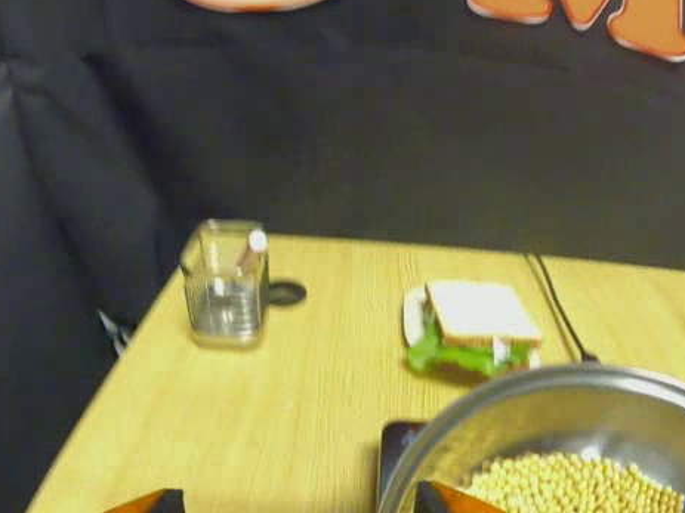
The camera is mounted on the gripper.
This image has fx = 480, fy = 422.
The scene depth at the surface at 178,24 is 52.1 cm.
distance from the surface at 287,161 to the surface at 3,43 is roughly 52.0 cm
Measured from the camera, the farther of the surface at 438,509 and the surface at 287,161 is the surface at 287,161.
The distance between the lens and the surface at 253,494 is 32.4 cm.
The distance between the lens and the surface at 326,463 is 36.8 cm.
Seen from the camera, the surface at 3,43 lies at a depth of 52.2 cm.
